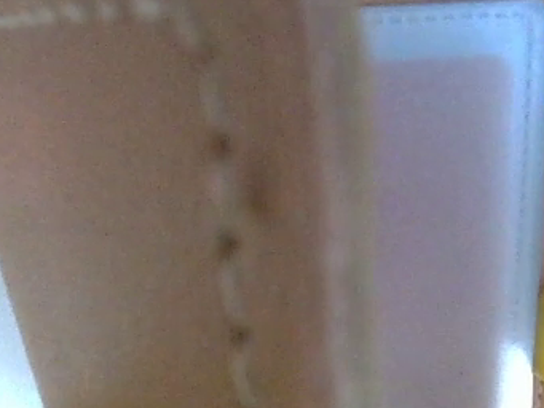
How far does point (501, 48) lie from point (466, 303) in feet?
0.109

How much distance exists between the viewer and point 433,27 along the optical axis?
76 mm

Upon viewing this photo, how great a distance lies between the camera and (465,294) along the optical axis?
83 mm

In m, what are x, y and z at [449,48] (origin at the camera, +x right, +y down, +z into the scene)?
(0.021, -0.019, 0.076)

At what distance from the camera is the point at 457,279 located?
8.2 centimetres

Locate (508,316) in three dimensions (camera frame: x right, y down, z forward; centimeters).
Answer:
(3.3, 1.6, 8.5)

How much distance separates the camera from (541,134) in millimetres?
79

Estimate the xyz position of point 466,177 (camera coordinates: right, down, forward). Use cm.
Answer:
(2.5, -0.3, 7.9)

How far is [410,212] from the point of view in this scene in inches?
3.16

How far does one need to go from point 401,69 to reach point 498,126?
0.046ft

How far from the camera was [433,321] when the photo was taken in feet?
0.277

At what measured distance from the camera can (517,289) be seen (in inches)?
3.31

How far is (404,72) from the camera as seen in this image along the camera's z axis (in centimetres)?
7.6

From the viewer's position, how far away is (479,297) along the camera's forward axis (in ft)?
0.273
